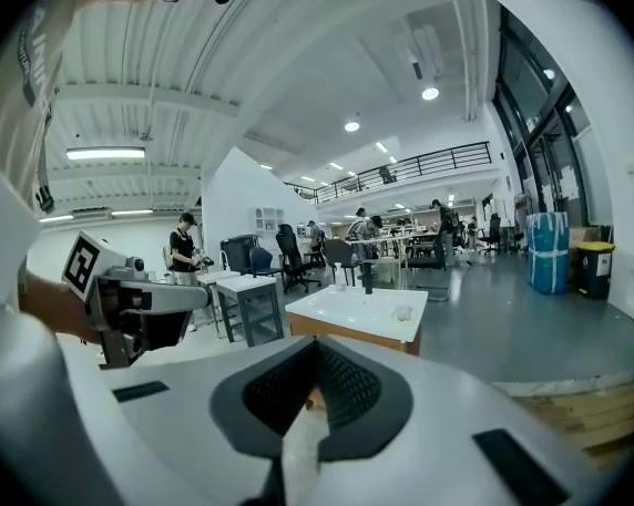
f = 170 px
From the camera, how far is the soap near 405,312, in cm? Approx. 53.0cm
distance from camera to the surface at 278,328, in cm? Approx. 159.2cm
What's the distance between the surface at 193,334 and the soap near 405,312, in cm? Approx. 270.7cm
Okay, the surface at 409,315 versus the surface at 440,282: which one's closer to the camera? The surface at 409,315
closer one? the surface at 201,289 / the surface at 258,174 The surface at 201,289
